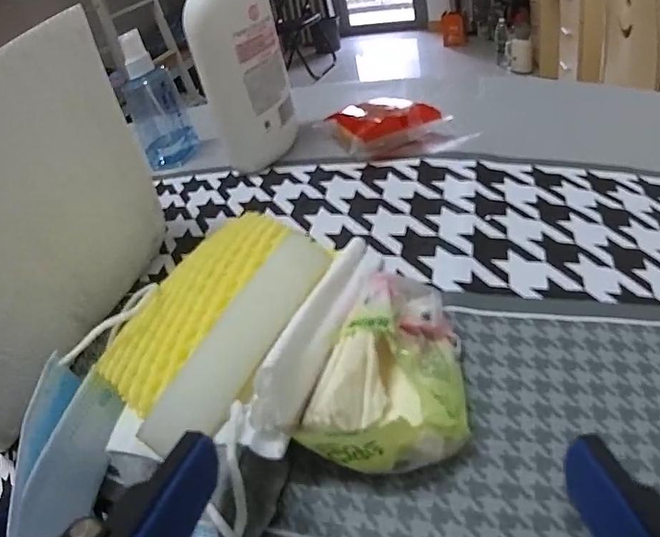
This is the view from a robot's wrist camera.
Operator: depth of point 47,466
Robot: approx. 12.9 centimetres
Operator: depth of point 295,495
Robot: approx. 14.0 centimetres
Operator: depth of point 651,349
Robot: approx. 14.4 centimetres
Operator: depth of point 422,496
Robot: approx. 13.0 centimetres
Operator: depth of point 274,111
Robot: approx. 30.2 centimetres
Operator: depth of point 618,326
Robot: approx. 15.7 centimetres
